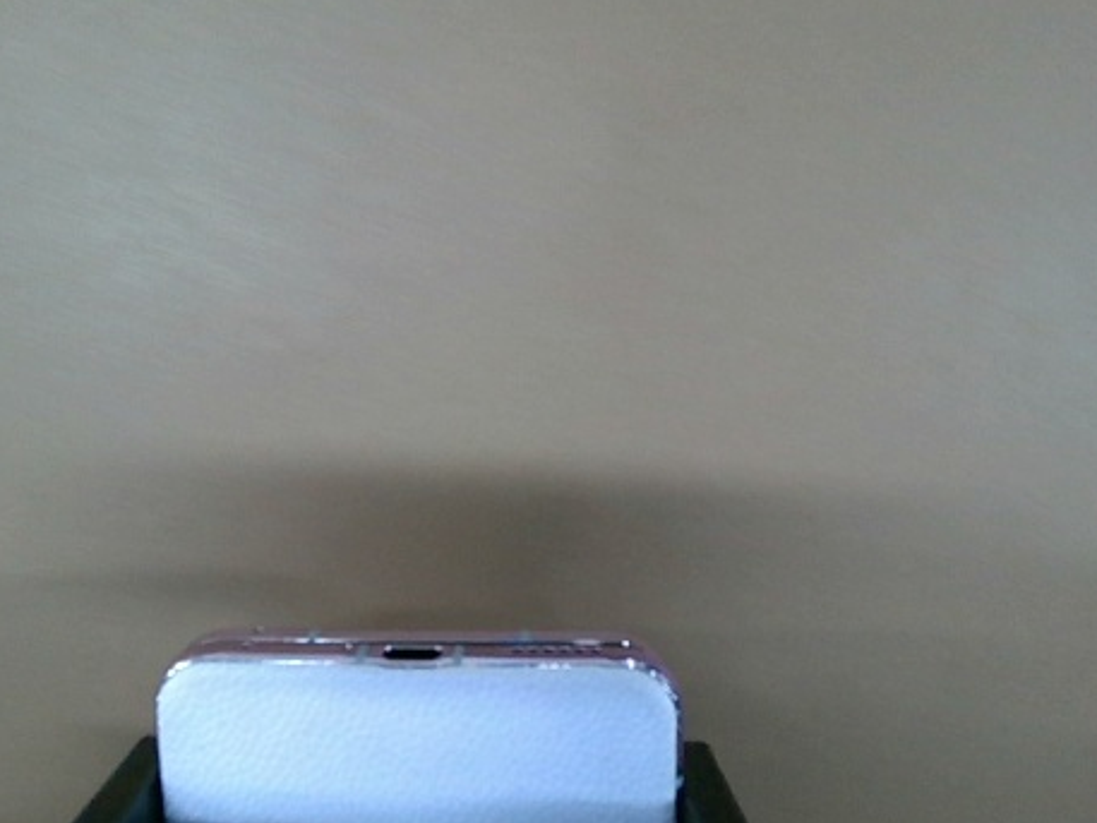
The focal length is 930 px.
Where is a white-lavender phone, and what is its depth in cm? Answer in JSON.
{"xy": [404, 807], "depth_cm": 12.9}
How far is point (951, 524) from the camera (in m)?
0.214
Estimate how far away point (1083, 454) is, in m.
0.216
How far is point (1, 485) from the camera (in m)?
0.194
